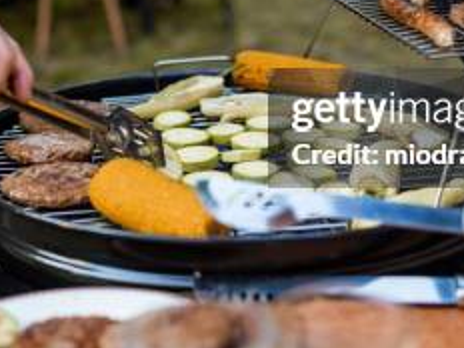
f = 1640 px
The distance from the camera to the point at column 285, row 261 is 5 feet.
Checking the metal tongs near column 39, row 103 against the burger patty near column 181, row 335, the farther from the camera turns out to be the metal tongs.
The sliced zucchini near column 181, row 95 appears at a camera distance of 6 feet.
